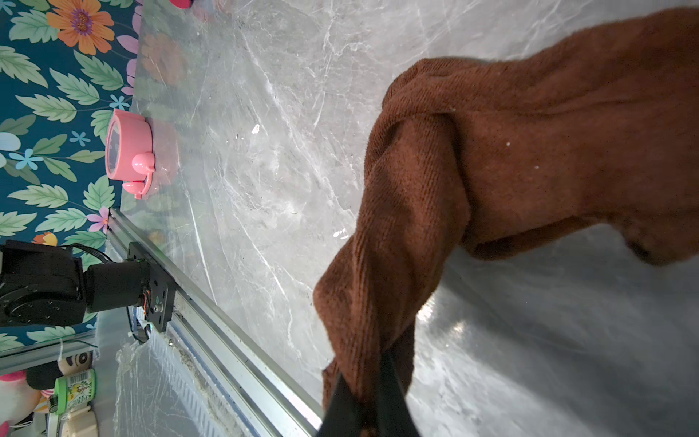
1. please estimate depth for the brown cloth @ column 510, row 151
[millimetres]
103 mm
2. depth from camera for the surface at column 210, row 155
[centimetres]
31 cm
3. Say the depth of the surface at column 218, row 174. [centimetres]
30 cm
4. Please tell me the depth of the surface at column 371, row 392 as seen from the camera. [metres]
0.07 m
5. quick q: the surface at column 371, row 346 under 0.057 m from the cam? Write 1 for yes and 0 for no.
0
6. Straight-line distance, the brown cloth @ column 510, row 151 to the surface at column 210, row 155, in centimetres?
33 cm
